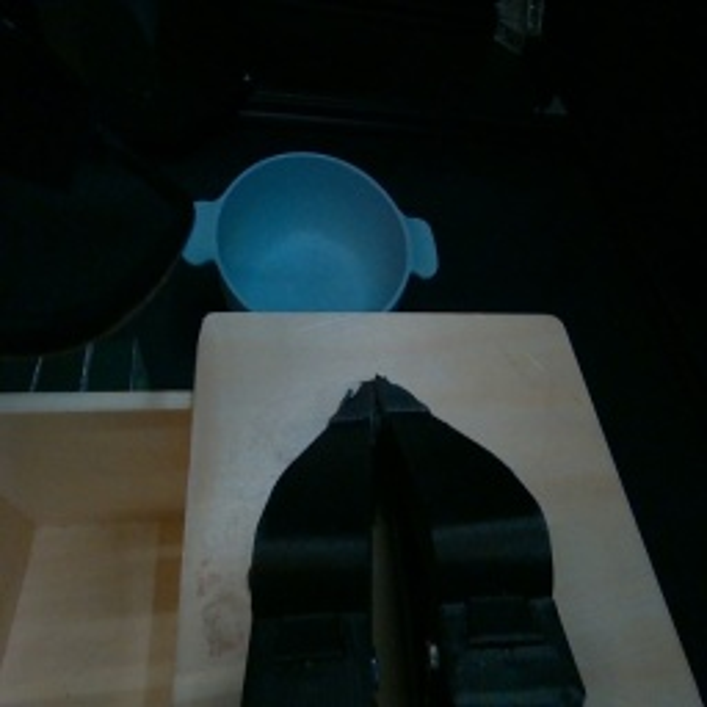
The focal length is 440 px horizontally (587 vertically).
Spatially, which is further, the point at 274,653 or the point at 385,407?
the point at 385,407

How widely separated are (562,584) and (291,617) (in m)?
0.093

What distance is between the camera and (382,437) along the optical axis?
12.1 cm

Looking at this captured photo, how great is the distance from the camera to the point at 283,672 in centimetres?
6.7

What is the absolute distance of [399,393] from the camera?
0.127 metres

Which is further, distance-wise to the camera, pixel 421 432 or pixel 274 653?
pixel 421 432

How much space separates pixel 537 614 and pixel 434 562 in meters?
0.018

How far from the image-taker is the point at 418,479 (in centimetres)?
8.8

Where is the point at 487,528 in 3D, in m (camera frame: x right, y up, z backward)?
(0.023, -0.021, -0.074)

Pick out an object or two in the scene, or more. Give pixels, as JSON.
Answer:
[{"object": "blue bowl", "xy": [310, 236]}]

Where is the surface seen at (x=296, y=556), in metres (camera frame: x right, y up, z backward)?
(-0.010, -0.024, -0.073)

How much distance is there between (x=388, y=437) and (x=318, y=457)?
0.087 ft

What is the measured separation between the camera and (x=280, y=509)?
79 millimetres

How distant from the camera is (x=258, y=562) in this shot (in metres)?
0.073

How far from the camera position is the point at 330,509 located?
80 millimetres

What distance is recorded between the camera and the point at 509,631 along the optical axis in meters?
0.070
